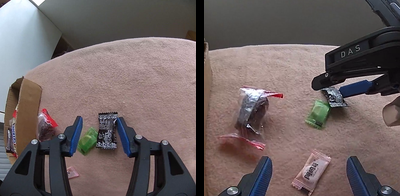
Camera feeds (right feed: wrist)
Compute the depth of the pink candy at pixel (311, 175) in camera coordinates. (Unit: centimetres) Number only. 15.8
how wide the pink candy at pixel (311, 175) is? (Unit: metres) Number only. 0.021
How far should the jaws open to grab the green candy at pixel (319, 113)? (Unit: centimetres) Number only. 2.4
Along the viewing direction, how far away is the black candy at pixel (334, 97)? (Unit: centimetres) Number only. 22.9
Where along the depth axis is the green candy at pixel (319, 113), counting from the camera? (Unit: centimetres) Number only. 20.9
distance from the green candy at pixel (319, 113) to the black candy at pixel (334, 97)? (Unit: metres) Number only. 0.039
